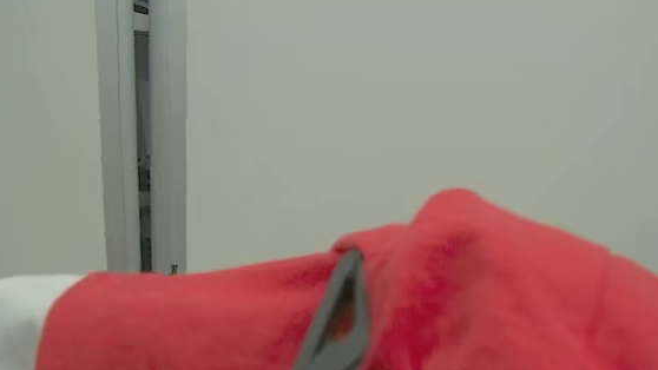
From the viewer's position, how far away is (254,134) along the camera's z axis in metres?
0.611

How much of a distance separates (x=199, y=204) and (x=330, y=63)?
201mm

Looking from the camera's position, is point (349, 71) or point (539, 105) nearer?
point (349, 71)

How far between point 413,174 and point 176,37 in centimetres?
29.9

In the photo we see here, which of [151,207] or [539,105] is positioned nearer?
[151,207]

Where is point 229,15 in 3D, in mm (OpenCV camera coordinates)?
(-94, -160, 575)

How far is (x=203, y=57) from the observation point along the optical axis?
22.73 inches

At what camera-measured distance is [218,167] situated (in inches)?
23.88

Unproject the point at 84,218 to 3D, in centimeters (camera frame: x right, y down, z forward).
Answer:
(-23.4, 3.3, 57.4)

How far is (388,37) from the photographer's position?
2.090 feet

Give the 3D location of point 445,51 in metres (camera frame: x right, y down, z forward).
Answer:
(0.133, -0.153, 0.665)

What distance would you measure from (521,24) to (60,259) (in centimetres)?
57.0

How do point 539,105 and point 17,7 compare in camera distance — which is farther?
point 539,105

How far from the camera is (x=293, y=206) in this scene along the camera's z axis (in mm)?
644

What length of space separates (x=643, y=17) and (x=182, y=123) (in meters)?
0.617

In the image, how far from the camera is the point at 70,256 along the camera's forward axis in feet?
1.885

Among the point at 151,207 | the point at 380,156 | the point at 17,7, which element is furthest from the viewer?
the point at 380,156

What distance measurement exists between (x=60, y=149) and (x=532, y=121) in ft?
1.771

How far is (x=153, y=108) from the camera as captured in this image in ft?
1.895

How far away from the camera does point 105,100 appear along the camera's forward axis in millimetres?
561

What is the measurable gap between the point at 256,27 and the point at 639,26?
524 mm

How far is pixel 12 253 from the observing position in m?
0.554

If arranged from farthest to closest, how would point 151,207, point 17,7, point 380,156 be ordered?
point 380,156
point 151,207
point 17,7
